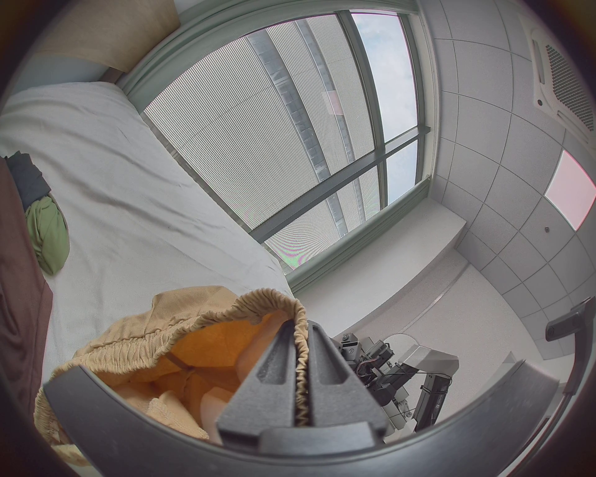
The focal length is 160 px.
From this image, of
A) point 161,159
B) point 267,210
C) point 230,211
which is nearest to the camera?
point 161,159

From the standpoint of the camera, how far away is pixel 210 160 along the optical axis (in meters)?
1.001

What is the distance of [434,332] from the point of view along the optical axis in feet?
5.799

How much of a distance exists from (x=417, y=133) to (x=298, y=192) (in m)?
1.762

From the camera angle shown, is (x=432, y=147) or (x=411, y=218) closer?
(x=432, y=147)

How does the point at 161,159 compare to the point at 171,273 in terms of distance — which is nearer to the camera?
the point at 171,273

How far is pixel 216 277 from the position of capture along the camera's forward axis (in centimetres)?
56.5

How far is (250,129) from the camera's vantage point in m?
0.996

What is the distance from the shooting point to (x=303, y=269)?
6.406ft

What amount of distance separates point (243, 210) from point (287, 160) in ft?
1.900

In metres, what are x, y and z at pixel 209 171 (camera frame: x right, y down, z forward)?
(-0.659, -0.494, 1.047)

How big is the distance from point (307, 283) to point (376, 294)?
91.3 centimetres

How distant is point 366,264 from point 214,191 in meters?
2.017

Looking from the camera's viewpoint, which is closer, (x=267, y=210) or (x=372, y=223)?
(x=267, y=210)

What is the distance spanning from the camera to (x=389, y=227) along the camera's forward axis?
2233 millimetres

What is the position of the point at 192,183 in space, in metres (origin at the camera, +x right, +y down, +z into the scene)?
(-0.651, -0.343, 0.857)

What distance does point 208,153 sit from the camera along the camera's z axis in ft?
3.169

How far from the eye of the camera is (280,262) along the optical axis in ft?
6.209

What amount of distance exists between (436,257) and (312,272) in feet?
5.924

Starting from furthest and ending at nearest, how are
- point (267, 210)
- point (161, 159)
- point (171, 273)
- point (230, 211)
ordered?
point (267, 210) → point (230, 211) → point (161, 159) → point (171, 273)

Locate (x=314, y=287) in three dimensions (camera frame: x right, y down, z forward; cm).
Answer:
(24.1, 69.2, 220.7)

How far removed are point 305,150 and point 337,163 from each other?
1.271 ft

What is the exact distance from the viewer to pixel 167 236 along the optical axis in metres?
0.434
